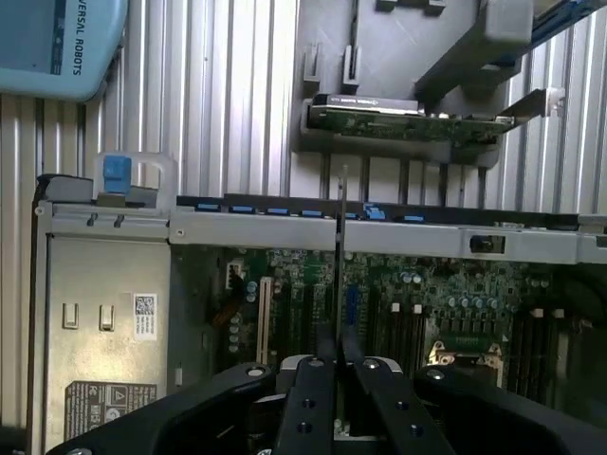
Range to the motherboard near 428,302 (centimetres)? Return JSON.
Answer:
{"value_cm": 35.8}
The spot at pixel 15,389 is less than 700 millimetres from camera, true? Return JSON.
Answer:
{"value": true}
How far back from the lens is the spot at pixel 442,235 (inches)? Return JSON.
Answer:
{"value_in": 8.0}
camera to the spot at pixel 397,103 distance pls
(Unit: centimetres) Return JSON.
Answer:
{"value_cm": 28.9}
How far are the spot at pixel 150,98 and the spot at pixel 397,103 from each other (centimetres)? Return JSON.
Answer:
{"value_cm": 23.4}
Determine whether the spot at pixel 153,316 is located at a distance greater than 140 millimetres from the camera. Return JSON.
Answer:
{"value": true}
